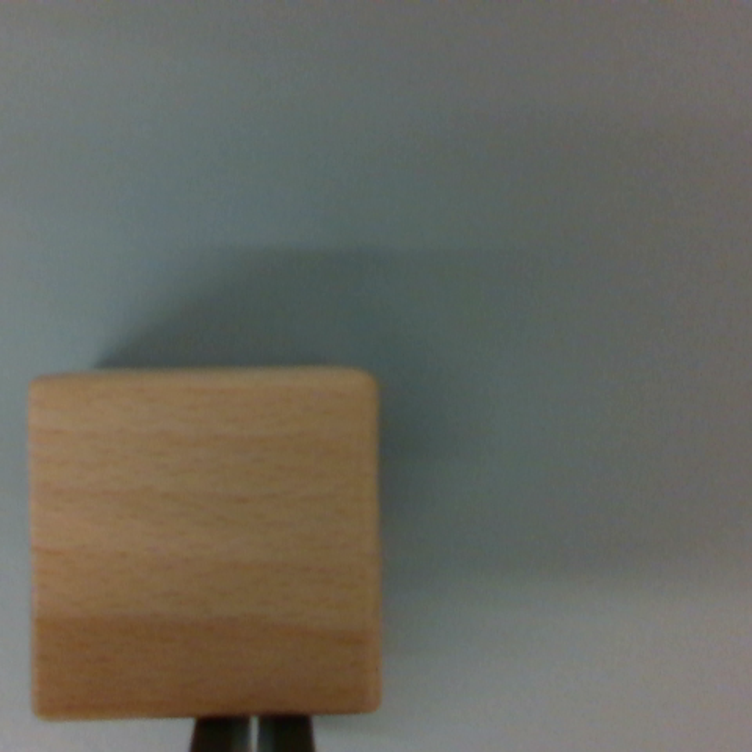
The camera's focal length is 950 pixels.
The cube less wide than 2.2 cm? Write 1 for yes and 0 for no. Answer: 0
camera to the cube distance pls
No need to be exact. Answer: 12 cm
